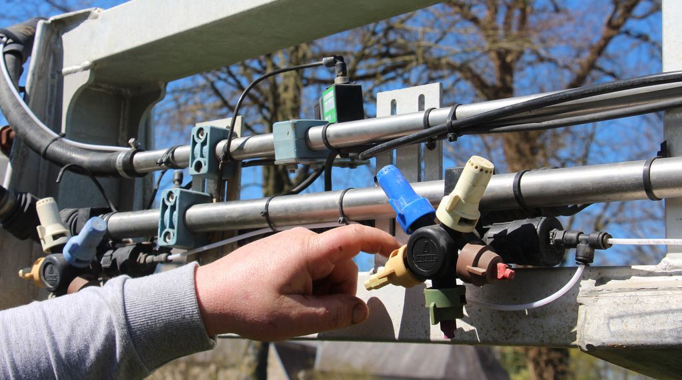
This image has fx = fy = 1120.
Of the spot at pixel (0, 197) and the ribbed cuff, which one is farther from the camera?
spot at pixel (0, 197)
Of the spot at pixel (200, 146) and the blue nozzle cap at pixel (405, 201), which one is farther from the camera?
spot at pixel (200, 146)
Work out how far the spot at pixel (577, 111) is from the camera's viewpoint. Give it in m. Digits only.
1.23
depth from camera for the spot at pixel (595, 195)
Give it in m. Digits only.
1.15
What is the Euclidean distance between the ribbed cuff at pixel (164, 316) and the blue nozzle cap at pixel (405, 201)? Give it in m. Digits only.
0.28
